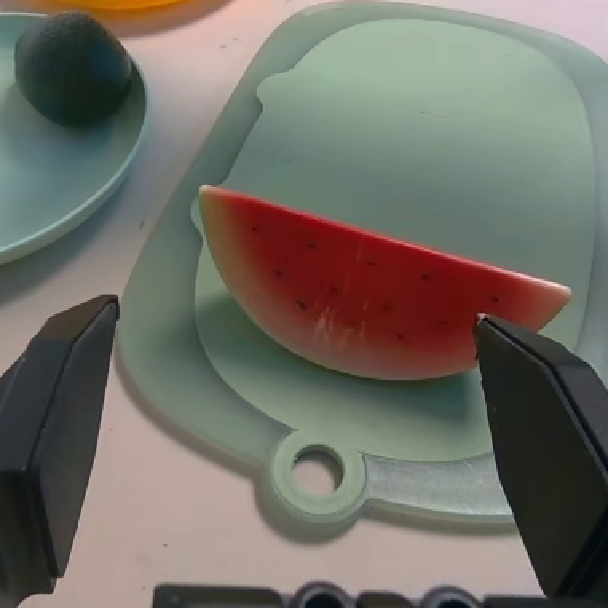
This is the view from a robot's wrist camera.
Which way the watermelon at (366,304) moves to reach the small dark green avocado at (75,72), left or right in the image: left.
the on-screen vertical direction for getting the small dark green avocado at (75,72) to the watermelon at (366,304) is down
